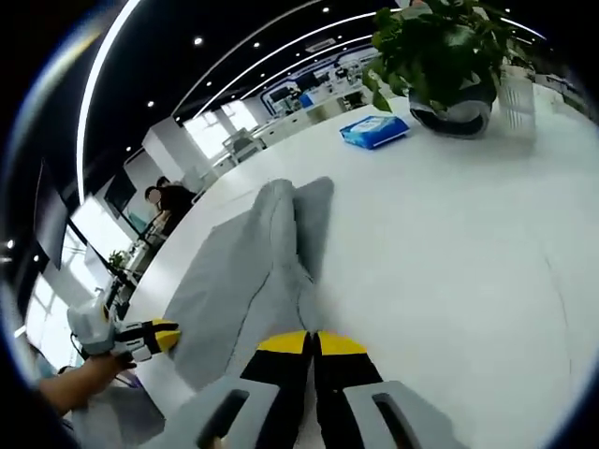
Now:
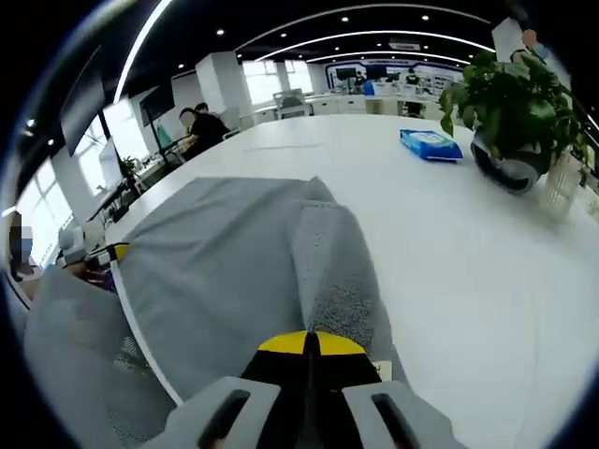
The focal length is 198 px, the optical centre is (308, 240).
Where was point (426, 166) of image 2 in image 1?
[377, 154]
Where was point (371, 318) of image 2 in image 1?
hidden
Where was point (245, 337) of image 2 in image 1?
hidden
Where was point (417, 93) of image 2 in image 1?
[351, 83]
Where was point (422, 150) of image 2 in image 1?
[366, 140]
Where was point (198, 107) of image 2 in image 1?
[159, 182]
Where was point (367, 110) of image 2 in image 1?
[311, 122]
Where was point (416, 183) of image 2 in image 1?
[370, 179]
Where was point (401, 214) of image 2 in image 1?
[363, 221]
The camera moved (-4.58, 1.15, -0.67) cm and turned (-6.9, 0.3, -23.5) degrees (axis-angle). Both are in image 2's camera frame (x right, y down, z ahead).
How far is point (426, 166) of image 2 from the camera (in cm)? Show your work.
Same point in image 1: (377, 154)
Lens distortion: too large to triangulate
Depth by eye ≈ 32.9 cm
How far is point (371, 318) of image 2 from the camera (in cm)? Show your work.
Same point in image 1: hidden, so can't triangulate
Depth by eye ≈ 13.2 cm
